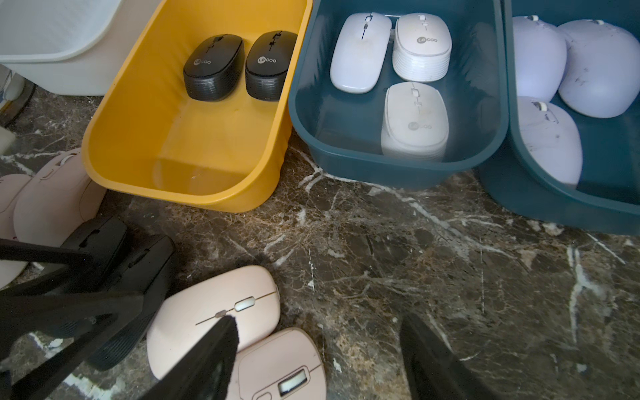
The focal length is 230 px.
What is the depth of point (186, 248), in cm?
21.7
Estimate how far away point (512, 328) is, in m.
0.175
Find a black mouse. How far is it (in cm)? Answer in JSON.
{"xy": [272, 49], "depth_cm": 24.7}
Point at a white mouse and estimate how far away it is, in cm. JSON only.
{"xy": [363, 38], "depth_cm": 24.8}
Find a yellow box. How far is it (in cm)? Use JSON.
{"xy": [172, 147], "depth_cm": 25.3}
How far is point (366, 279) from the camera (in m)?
0.195
